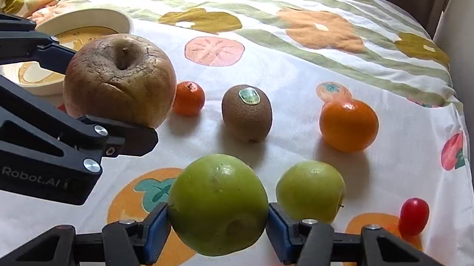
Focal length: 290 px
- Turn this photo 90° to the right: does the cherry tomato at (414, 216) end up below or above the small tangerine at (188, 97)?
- Below.
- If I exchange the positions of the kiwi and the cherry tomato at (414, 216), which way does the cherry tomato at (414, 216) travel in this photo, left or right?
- Left.
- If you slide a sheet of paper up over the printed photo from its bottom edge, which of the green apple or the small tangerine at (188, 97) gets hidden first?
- The green apple.
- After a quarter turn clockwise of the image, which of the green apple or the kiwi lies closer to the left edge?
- The green apple.
